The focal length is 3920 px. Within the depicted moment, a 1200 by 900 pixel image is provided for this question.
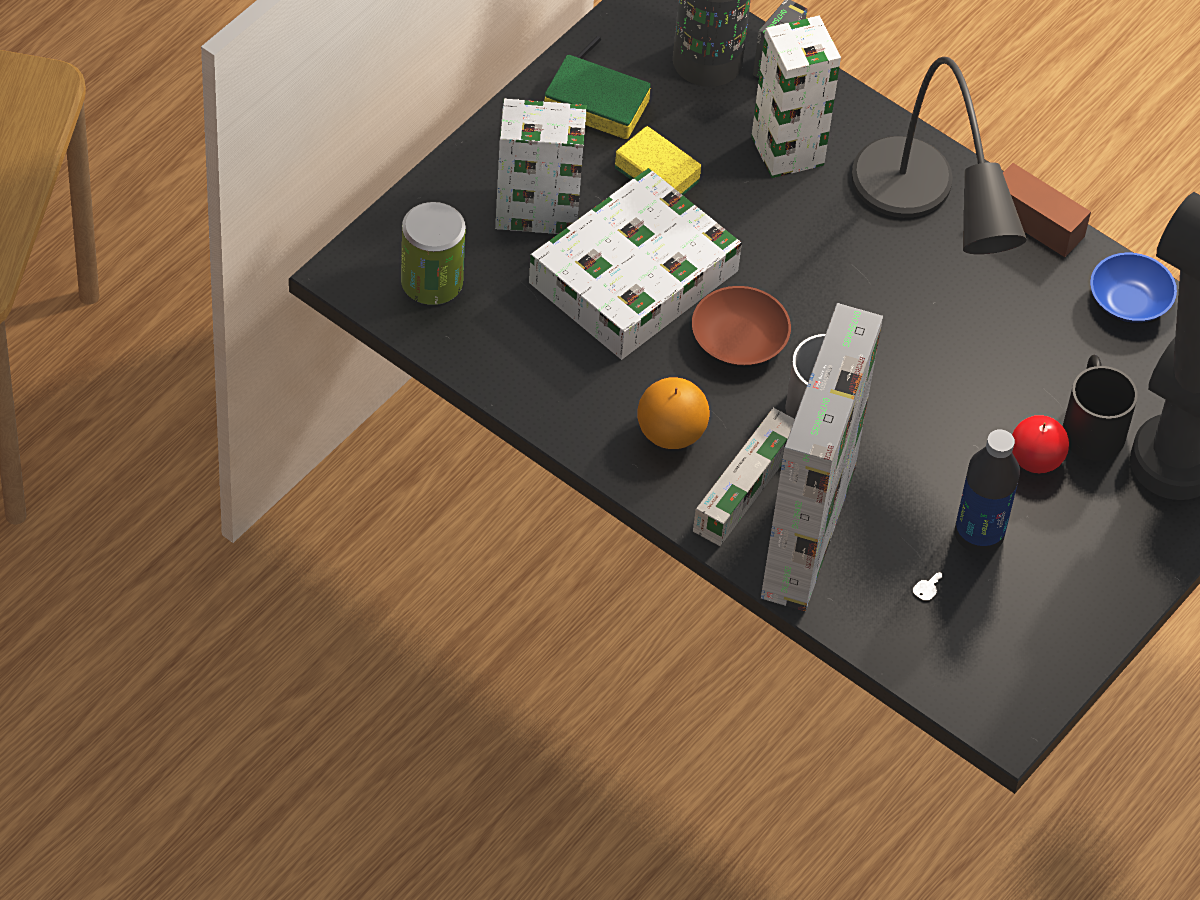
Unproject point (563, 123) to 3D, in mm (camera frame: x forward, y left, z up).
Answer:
(4603, 43, 384)

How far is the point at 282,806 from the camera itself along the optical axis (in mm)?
4976

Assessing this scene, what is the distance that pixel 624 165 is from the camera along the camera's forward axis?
15.639ft

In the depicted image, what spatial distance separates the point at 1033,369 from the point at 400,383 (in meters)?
1.070

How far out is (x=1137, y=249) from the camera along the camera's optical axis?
5589mm

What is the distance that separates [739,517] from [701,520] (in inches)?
2.12

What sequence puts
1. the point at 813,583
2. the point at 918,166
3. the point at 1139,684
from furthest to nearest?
the point at 1139,684, the point at 918,166, the point at 813,583

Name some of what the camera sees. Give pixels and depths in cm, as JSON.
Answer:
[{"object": "box", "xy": [743, 479], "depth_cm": 446.7}, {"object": "mug", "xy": [1099, 411], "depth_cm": 460.4}]

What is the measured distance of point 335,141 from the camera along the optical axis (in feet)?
15.717

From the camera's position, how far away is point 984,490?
4.385 m

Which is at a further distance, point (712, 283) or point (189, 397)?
point (189, 397)

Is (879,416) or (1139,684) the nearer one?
(879,416)

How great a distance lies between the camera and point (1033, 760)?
432.2cm

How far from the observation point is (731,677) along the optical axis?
16.821ft

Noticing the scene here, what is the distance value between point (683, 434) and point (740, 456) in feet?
0.231

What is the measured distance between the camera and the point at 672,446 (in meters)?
4.511

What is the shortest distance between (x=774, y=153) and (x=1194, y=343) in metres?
0.690

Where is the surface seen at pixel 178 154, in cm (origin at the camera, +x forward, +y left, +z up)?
(559.5, 60.2, 42.2)
